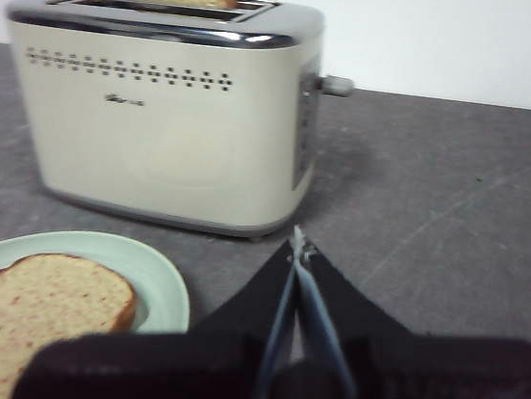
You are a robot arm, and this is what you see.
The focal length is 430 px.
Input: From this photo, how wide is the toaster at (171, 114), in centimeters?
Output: It's about 24.2 cm across.
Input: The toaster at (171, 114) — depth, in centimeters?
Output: The depth is 32.3 cm.
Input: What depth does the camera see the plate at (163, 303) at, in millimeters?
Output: Looks like 303 mm.
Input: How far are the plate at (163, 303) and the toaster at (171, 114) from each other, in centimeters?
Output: It comes to 13.5 cm.
